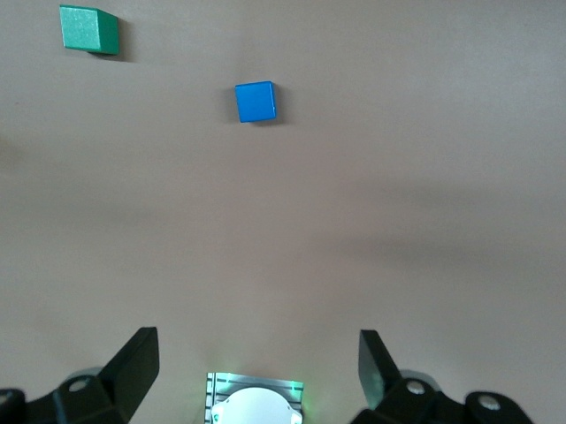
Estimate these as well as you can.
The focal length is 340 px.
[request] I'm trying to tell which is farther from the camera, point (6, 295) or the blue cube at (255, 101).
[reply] Point (6, 295)
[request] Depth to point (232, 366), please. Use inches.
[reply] 26.2 inches
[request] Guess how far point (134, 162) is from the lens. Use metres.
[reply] 0.537 metres
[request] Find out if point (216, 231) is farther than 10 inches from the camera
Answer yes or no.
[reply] Yes
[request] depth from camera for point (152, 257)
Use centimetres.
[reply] 59.1 centimetres
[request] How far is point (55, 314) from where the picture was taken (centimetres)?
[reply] 63.1 centimetres
